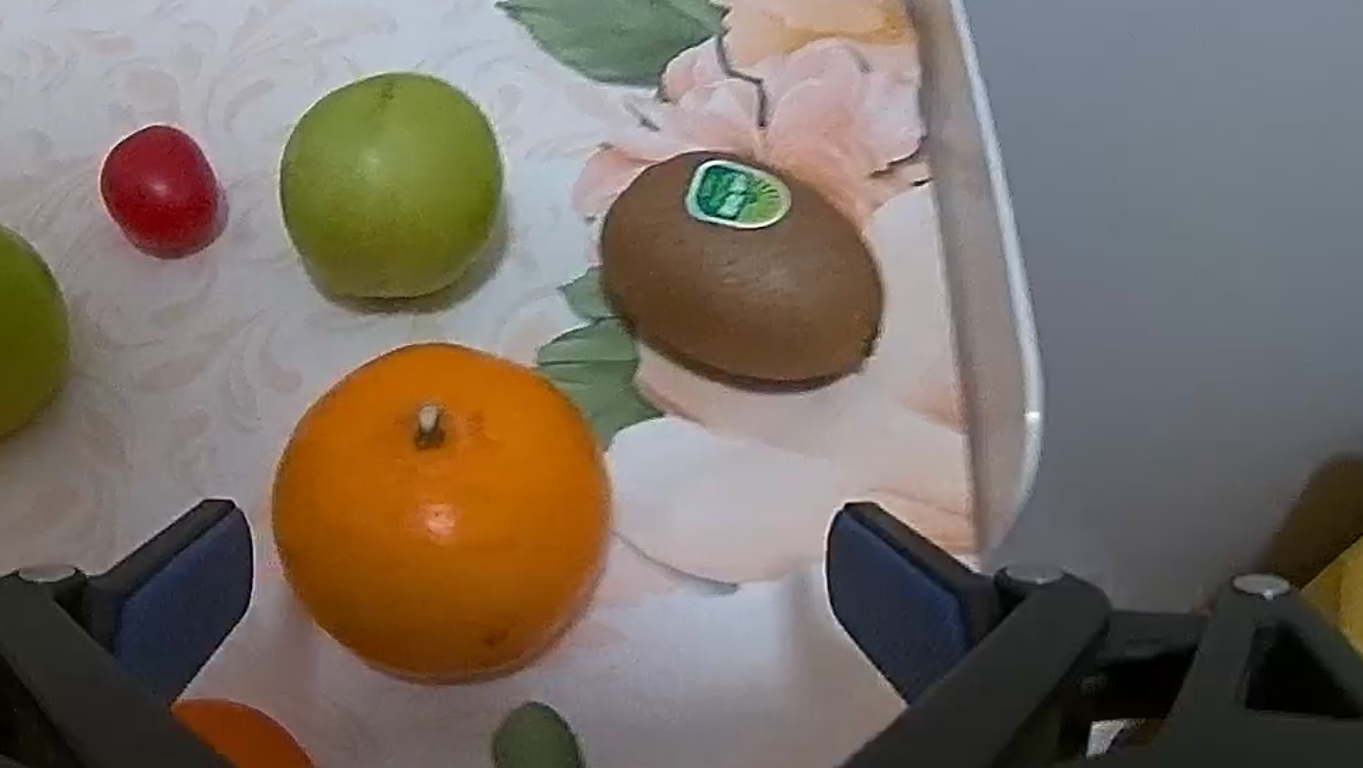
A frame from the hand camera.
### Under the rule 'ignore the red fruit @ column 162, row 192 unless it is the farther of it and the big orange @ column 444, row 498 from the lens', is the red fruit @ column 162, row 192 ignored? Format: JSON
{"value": "no"}

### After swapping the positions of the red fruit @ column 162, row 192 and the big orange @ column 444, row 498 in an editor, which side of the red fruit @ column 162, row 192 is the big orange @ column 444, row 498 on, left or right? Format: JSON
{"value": "left"}

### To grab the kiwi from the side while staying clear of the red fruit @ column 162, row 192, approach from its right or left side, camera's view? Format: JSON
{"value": "right"}

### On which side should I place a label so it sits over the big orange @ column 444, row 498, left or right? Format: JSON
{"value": "left"}

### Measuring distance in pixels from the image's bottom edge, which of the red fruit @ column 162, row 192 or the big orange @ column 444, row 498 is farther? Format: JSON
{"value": "the red fruit"}

